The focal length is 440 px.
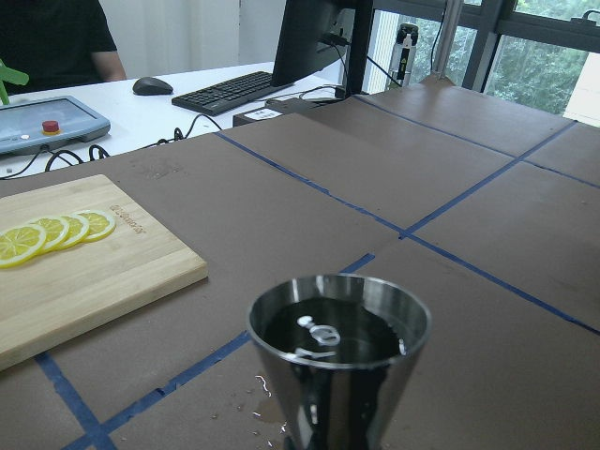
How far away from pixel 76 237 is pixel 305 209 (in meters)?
0.271

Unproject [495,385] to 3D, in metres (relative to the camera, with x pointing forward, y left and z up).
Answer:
(0.361, -0.162, -0.131)

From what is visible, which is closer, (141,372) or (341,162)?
(141,372)

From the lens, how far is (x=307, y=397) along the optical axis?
10.6cm

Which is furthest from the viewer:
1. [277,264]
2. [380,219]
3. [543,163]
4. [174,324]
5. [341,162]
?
[543,163]

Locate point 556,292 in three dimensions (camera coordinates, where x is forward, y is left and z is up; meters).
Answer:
(0.477, -0.281, -0.071)

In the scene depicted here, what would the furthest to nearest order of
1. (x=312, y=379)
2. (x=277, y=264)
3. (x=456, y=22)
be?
1. (x=456, y=22)
2. (x=277, y=264)
3. (x=312, y=379)

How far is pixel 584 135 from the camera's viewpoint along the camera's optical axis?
97.4 centimetres

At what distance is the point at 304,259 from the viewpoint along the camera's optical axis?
48.3 centimetres

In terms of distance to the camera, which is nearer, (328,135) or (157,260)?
(157,260)

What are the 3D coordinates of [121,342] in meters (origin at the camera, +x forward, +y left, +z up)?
(0.361, 0.148, -0.095)

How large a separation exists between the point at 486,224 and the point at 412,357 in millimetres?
530

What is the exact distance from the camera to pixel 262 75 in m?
1.453

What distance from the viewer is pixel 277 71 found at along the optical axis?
0.902 m

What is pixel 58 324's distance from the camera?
34.9 centimetres

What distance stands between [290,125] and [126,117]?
1.529ft

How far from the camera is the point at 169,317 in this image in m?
0.390

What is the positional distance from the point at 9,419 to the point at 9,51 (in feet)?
4.175

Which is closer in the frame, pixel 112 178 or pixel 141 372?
pixel 141 372

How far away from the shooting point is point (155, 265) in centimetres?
42.2

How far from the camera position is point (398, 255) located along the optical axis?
0.507 m

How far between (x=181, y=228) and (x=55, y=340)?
19.5cm

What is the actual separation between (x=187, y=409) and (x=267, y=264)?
184 mm
